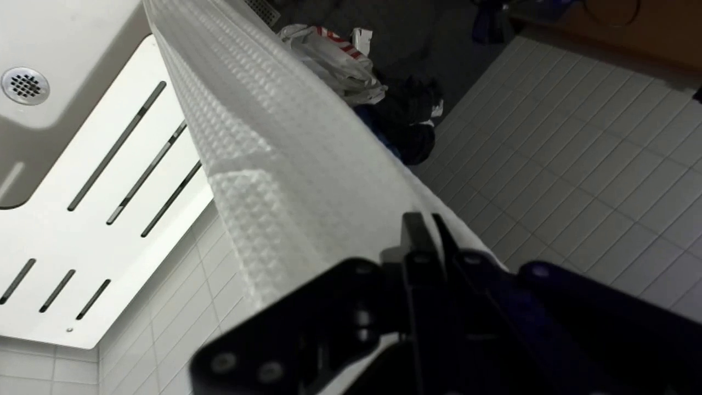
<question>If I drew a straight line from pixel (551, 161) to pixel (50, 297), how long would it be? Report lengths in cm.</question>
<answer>168.3 centimeters</answer>
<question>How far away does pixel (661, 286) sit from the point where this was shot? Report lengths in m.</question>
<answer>1.226 meters</answer>
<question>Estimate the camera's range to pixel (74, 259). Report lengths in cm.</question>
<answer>100.0 centimeters</answer>
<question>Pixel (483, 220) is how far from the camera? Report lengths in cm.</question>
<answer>166.8 centimeters</answer>
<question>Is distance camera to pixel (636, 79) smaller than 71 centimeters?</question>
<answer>No</answer>
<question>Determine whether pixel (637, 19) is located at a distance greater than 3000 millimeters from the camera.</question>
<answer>No</answer>
